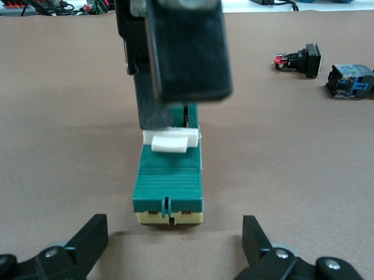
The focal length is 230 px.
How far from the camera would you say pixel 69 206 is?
0.17m

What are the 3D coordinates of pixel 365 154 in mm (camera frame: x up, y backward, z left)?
(-11, -207, -163)

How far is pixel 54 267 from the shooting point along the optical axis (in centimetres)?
9.6

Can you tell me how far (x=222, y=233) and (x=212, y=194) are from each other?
0.105 feet

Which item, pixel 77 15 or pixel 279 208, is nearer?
pixel 279 208

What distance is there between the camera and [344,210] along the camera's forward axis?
0.16 m

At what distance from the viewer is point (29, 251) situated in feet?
0.46

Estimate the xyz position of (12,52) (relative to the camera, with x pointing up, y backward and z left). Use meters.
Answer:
(0.164, -0.409, 0.319)

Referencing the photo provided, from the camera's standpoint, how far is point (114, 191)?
176 mm

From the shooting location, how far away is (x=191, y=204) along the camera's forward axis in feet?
0.46

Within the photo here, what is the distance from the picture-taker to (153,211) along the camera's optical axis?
5.60 inches

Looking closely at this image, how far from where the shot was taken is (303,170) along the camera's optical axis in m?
0.19

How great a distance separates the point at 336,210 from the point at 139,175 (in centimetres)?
14.3

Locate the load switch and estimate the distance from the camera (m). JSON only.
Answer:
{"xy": [168, 175], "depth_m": 0.149}

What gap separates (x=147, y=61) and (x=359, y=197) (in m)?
0.18

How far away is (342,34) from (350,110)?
333 mm

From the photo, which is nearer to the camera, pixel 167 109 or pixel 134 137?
pixel 167 109

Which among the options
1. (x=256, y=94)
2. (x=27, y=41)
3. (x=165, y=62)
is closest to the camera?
(x=165, y=62)
